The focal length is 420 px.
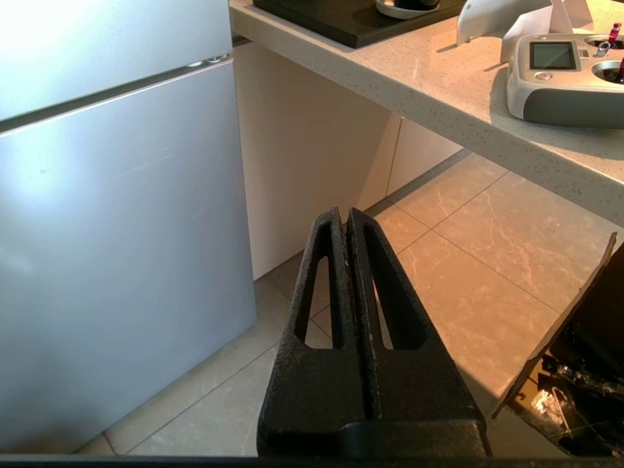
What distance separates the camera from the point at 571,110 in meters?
0.42

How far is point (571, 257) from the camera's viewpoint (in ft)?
4.79

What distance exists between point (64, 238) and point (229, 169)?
1.027ft

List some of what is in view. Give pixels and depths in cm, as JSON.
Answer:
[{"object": "tiled floor", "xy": [476, 259], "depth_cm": 145.0}]

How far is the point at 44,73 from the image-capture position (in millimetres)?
516

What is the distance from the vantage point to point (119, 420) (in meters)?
1.03

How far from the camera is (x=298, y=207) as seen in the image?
3.906 ft

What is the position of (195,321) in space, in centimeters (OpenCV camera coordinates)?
(-28.2, 21.1, 100.4)

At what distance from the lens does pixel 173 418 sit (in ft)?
3.43

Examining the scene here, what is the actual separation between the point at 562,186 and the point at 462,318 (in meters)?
0.93

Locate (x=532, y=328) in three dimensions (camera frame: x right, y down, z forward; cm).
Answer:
(66.4, 28.6, 125.2)

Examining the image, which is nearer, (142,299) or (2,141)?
(2,141)

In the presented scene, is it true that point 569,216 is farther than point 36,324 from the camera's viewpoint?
Yes

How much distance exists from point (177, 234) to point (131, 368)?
359 mm

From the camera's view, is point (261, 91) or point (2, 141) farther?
point (261, 91)

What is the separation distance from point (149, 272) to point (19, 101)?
387mm

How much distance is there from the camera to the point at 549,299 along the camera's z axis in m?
1.33

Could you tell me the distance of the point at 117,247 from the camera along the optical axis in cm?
72.9
